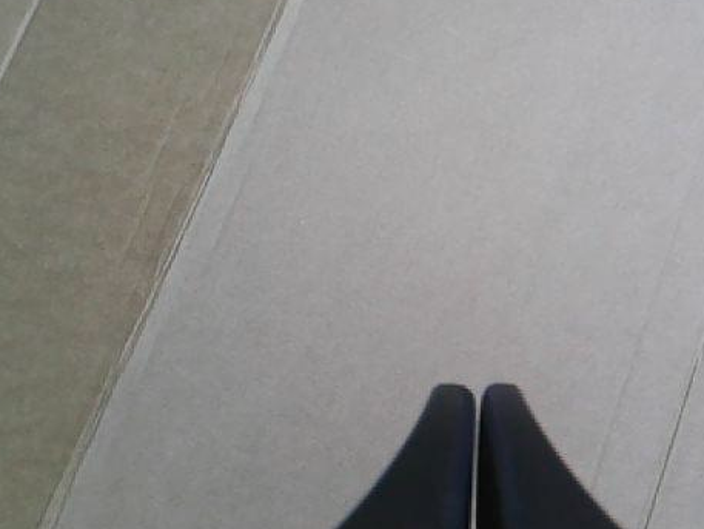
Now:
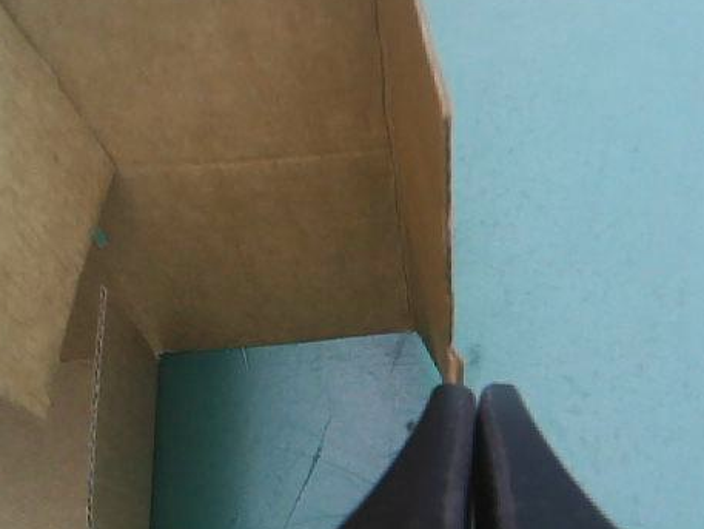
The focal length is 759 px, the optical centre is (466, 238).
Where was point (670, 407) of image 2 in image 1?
out of view
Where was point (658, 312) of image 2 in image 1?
out of view
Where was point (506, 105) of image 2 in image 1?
out of view
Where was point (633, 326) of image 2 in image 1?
out of view
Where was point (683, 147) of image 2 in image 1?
out of view
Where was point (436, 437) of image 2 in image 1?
on the gripper
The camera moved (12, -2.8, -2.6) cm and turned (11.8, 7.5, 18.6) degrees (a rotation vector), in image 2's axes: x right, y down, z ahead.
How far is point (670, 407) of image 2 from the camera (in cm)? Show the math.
Same point in image 1: out of view, so can't triangulate
Depth ~ 30.7 cm
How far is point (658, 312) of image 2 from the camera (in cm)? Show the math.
Same point in image 1: out of view, so can't triangulate
Depth ~ 32.1 cm
